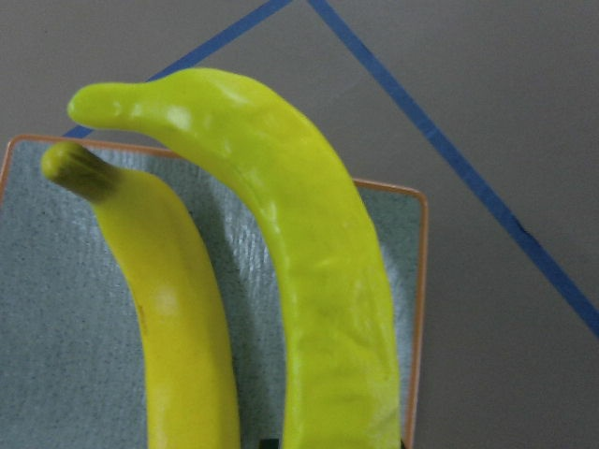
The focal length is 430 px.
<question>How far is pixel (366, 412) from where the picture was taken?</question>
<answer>4.7 inches</answer>
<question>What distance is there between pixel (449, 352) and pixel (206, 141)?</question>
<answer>7.1 inches</answer>
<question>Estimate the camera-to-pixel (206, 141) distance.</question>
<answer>5.7 inches</answer>
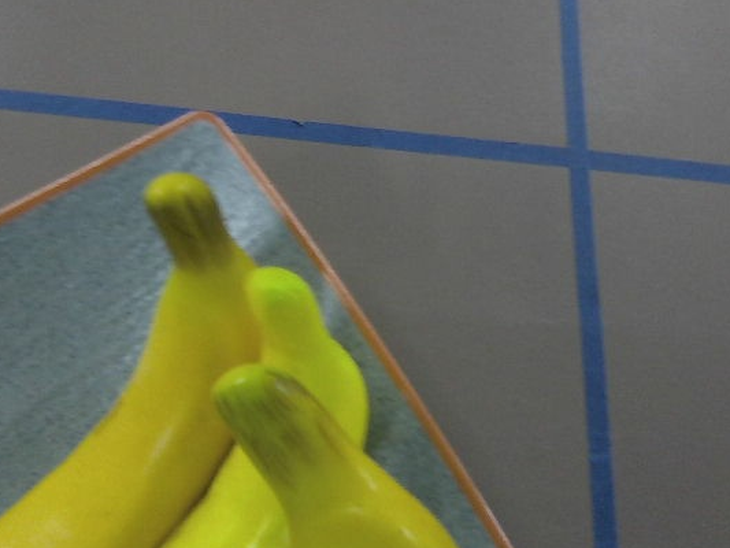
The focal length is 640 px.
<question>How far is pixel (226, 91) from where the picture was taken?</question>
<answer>11.6 inches</answer>
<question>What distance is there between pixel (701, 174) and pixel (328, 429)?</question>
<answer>10.7 inches</answer>
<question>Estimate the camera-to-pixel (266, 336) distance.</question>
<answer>7.0 inches</answer>
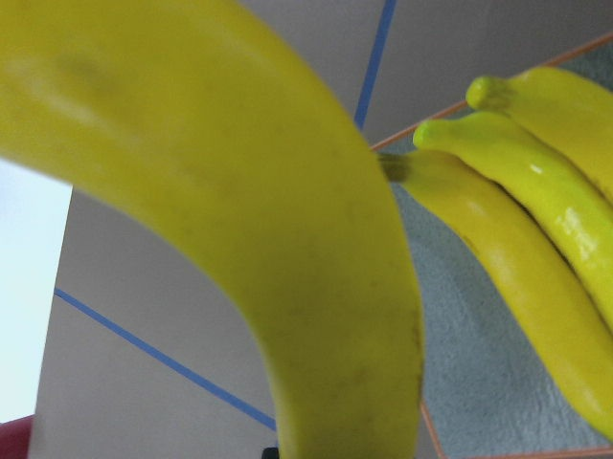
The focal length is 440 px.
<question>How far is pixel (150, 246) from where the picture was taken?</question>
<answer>19.5 inches</answer>
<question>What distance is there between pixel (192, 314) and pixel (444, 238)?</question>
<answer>10.9 inches</answer>
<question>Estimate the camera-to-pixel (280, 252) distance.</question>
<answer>3.9 inches</answer>
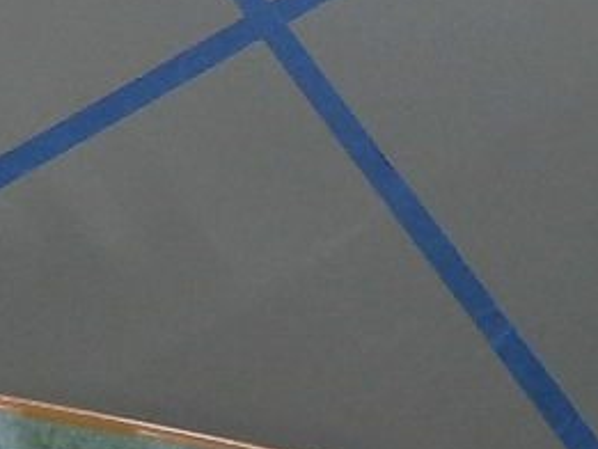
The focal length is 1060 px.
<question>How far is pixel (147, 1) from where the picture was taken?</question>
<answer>14.9 inches</answer>
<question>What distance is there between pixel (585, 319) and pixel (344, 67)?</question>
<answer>4.7 inches</answer>
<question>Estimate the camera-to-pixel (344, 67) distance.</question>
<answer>14.7 inches</answer>
